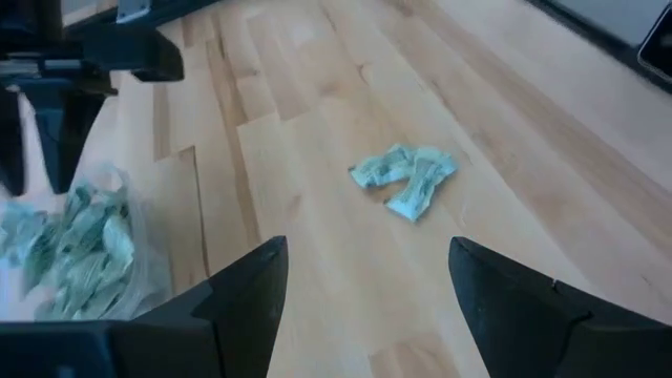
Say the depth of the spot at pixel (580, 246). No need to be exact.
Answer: 8 in
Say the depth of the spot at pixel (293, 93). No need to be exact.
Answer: 13 in
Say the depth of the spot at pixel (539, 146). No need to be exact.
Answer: 10 in
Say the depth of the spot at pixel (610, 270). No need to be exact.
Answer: 8 in
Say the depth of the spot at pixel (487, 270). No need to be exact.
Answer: 3 in
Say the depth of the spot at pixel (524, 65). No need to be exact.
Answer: 11 in
